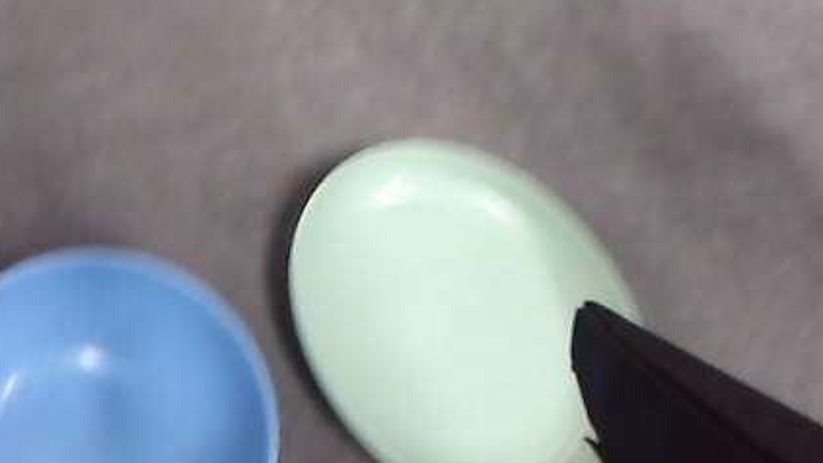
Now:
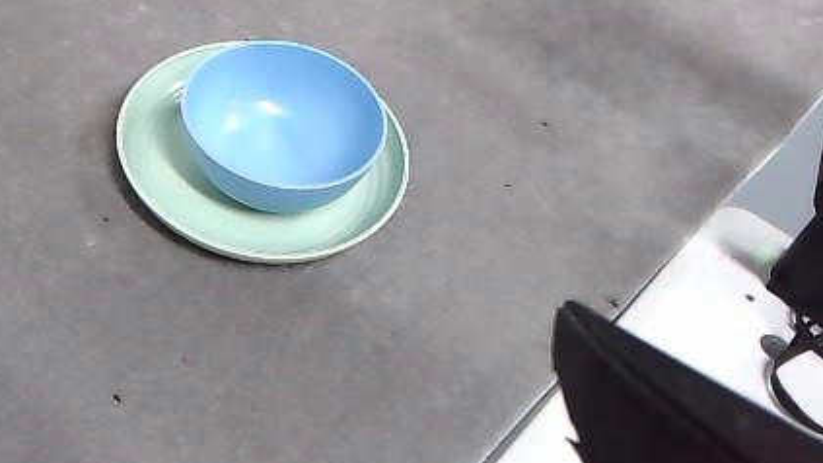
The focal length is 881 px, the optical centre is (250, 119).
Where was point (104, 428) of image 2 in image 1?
out of view
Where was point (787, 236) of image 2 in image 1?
out of view
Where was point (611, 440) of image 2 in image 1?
on the gripper
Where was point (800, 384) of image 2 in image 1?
out of view
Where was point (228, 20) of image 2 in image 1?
[448, 107]
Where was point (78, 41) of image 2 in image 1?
[267, 76]
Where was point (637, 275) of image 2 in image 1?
out of view
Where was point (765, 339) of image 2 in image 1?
out of view
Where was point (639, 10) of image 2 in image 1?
out of view
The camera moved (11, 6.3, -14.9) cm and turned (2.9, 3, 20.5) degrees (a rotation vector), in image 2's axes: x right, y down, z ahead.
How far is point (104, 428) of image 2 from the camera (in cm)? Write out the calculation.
In image 1: out of view, so can't triangulate
Depth by eye ≈ 46.5 cm
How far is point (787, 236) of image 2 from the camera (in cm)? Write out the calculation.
In image 1: out of view, so can't triangulate
Depth by eye ≈ 63.0 cm
